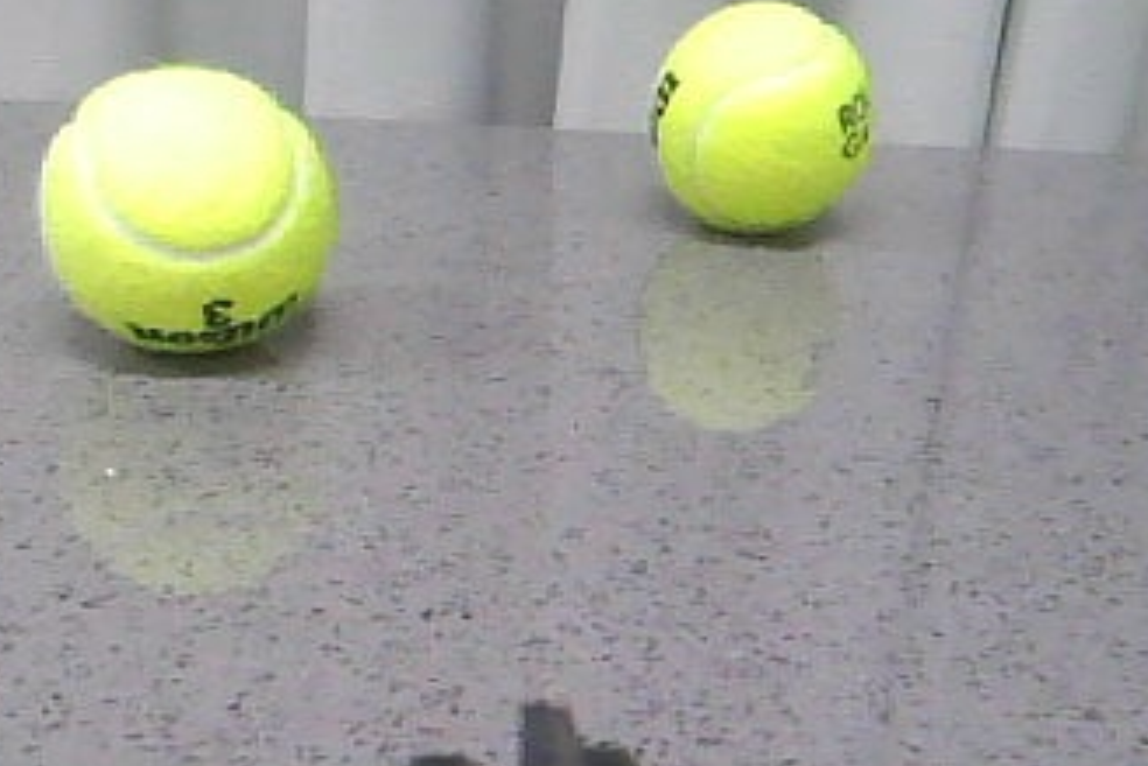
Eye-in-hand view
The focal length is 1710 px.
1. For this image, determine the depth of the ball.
37.5 cm.
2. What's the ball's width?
6.7 cm.
